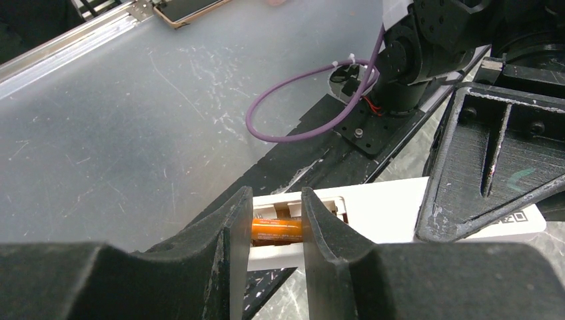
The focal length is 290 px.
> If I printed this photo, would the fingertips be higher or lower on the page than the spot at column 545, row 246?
In the photo, the fingertips appear higher than the spot at column 545, row 246.
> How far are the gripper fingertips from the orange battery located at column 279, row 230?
The orange battery located at column 279, row 230 is 19 mm away.
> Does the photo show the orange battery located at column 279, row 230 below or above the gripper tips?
The orange battery located at column 279, row 230 appears below the gripper tips in the photo.
